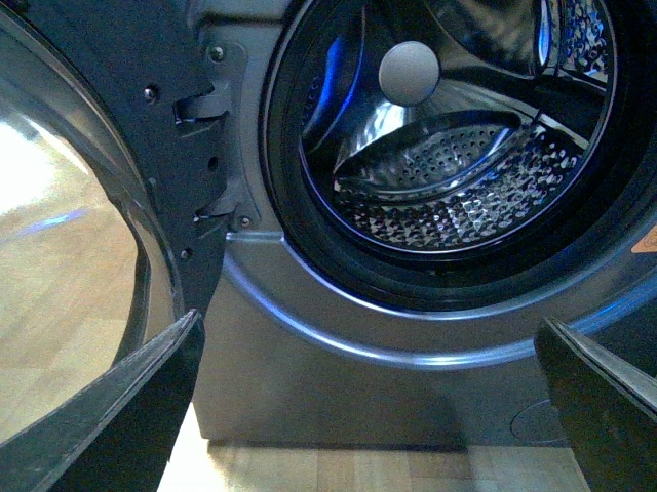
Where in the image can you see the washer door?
[62,256]

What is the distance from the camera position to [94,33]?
8.23 inches

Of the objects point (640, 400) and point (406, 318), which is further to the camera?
point (406, 318)

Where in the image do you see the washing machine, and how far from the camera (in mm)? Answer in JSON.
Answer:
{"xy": [339, 379], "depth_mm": 530}

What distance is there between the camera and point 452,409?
0.56 m

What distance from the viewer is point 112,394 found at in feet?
0.23

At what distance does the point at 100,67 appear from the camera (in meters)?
0.21

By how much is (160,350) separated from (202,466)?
0.62m

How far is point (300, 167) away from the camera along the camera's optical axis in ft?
1.26

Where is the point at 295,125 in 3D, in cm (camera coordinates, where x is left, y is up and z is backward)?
(2.9, 10.9, -35.4)

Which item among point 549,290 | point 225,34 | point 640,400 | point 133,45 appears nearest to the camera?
point 640,400

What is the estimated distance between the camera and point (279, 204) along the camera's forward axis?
39.7cm

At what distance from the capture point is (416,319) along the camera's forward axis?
0.47 meters

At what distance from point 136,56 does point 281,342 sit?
345mm

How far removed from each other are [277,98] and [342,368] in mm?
335

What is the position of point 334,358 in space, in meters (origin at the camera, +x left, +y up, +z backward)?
(-0.007, -0.132, -0.509)

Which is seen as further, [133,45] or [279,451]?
[279,451]

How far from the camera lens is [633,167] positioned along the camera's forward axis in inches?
15.45

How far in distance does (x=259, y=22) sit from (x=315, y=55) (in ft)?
0.16
